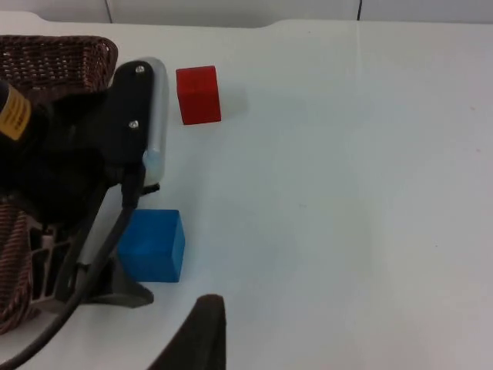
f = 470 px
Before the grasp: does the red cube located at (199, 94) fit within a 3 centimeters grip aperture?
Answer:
No.
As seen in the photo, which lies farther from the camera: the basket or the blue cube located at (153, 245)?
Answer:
basket
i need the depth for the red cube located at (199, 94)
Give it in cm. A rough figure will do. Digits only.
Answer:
55
